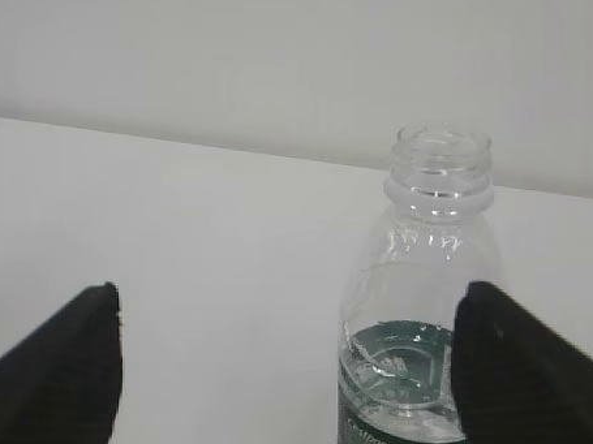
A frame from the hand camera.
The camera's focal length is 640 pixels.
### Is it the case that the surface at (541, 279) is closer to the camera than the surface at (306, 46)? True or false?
true

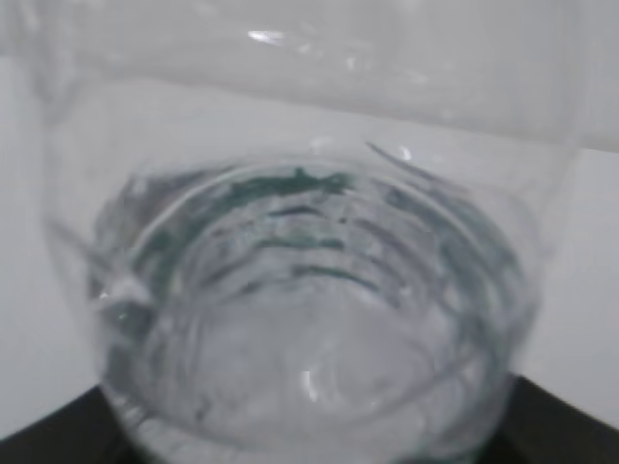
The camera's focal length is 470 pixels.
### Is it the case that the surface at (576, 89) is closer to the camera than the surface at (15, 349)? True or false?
false

